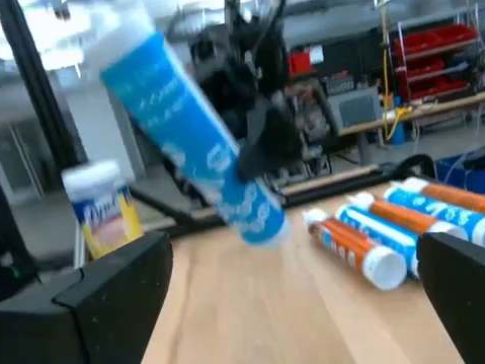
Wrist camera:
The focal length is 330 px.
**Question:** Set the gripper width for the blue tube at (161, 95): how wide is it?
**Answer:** 4.5 centimeters

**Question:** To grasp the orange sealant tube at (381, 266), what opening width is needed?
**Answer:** 4.4 centimeters

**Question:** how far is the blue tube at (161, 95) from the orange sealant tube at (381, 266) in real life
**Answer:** 31.7 centimeters

